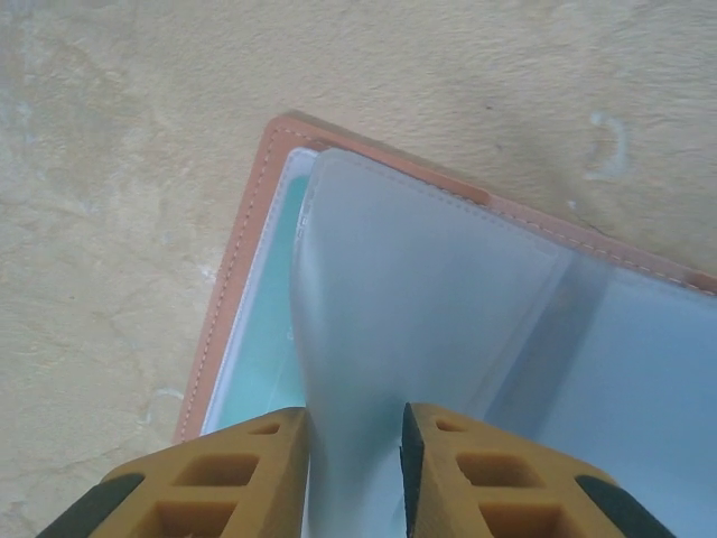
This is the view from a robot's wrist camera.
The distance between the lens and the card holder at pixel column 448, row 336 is 4.2 inches.
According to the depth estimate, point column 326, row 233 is 4.4 inches from the camera.
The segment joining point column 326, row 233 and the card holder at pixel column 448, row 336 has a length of 1.5 inches.
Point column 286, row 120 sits 4.5 inches from the camera.
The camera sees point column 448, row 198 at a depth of 4.1 inches.
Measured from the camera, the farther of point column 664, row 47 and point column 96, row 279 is point column 96, row 279.
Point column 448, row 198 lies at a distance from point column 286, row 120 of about 1.9 inches.
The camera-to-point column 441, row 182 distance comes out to 4.2 inches.
